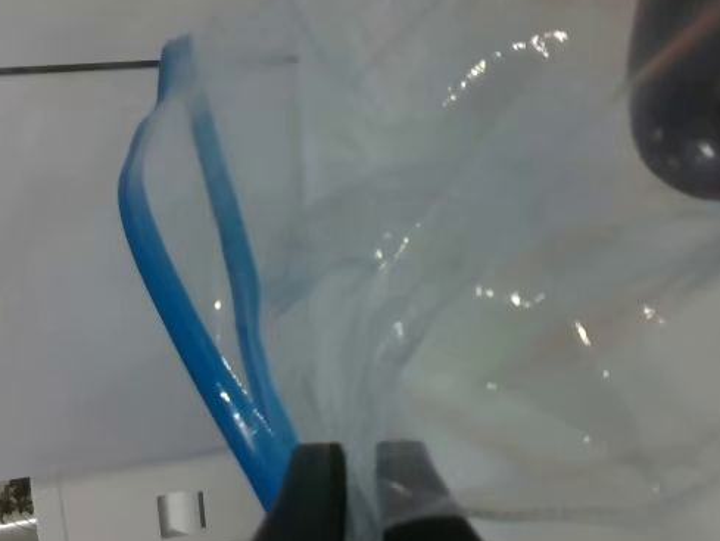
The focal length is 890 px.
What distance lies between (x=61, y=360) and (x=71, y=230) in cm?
10.5

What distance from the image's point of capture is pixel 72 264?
67.0 cm

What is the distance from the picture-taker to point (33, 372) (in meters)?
0.687

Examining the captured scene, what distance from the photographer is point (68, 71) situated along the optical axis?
614 mm

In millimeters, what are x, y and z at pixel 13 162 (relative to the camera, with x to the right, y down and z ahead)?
(-246, -76, 635)

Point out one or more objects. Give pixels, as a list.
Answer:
- blue strip (186,326)

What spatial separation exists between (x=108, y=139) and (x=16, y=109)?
2.50 inches

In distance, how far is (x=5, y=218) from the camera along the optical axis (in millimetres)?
647

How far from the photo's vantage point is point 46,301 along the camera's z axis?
674mm

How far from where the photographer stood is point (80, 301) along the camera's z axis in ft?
2.231

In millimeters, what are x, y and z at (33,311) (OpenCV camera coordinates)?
(-247, 31, 674)

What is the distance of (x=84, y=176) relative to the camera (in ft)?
2.128

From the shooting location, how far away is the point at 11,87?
61.5 centimetres
